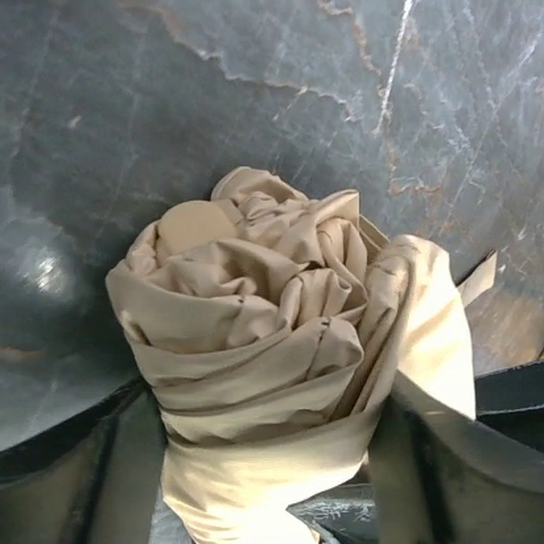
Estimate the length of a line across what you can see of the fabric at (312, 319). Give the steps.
Actual size ≈ 7.8 cm
Edges: (168, 441), (411, 236)
Size in pixels = √((411 - 168)² + (441 - 236)²) = 318 px
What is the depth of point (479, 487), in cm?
6.4
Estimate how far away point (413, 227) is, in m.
0.21
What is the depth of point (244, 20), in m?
0.11
